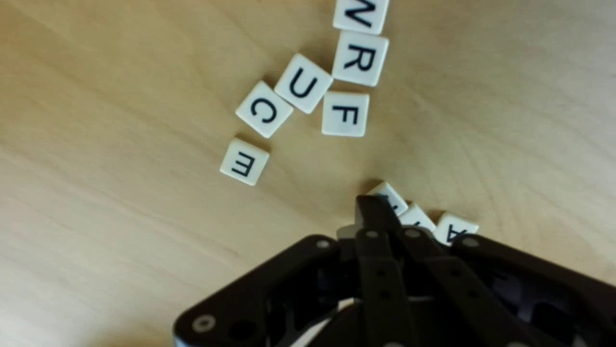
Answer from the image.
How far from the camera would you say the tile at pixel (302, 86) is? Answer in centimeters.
That's 14.5 centimeters.
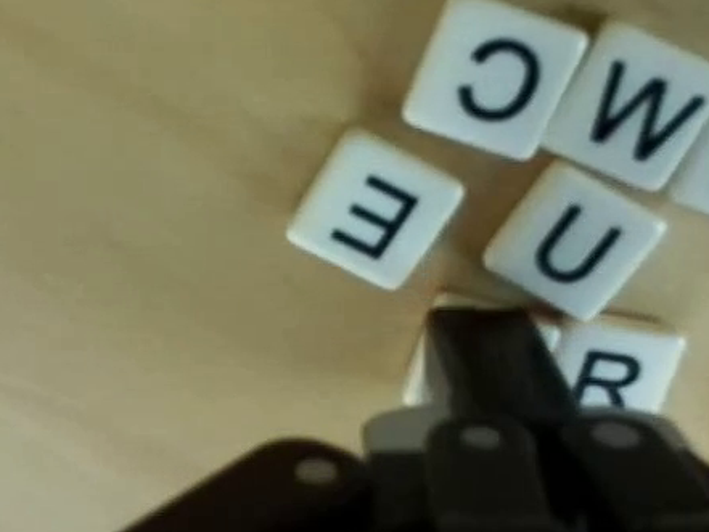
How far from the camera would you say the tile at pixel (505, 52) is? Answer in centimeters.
That's 14.9 centimeters.
